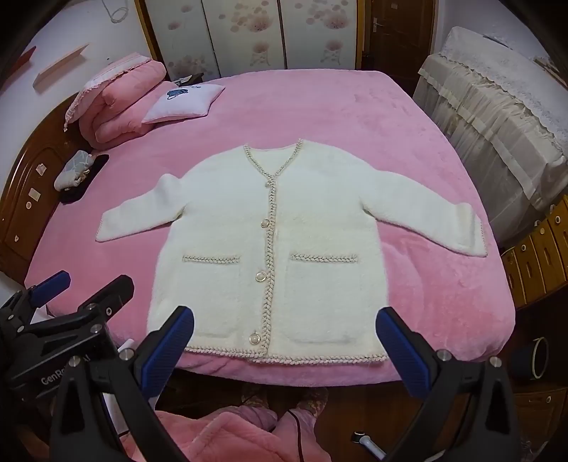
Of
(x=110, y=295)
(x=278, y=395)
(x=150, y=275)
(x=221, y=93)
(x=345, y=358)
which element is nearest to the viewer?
(x=110, y=295)

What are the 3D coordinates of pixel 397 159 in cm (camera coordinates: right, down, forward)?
(38.2, -28.7, 62.8)

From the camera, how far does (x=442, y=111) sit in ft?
3.73

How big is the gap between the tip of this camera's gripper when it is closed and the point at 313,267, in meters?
0.35

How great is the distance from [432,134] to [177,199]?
3.430 ft

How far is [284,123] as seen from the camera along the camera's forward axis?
2.629ft

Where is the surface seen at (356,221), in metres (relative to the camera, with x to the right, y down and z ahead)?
(0.177, -0.058, 0.517)

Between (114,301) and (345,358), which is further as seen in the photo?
(345,358)

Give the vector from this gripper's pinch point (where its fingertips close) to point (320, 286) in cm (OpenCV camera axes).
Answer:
(7.4, 5.3, 32.0)

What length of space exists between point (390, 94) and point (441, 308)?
117.8cm

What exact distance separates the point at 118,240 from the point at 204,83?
5.015 feet

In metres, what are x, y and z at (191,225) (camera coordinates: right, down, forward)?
(-0.257, -0.054, 0.563)

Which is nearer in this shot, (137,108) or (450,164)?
(450,164)

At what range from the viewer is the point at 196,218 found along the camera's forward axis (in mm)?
572

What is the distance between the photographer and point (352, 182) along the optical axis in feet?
1.88

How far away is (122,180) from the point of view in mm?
763

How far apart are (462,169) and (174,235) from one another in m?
1.03

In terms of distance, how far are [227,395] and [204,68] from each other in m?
2.94

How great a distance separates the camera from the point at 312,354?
15.35 inches

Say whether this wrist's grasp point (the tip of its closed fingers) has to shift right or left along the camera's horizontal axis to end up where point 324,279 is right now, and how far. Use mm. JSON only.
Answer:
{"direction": "right", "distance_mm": 84}

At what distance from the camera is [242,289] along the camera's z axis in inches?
18.33

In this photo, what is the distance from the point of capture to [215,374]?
0.43 m

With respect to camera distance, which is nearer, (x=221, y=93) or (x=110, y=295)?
(x=110, y=295)

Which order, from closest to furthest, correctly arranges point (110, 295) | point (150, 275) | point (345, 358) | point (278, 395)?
1. point (110, 295)
2. point (345, 358)
3. point (150, 275)
4. point (278, 395)

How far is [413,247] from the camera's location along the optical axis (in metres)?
0.48

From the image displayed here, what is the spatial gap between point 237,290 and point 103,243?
569mm

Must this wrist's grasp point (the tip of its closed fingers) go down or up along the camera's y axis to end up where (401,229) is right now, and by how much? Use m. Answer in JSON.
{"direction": "up", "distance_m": 0.077}
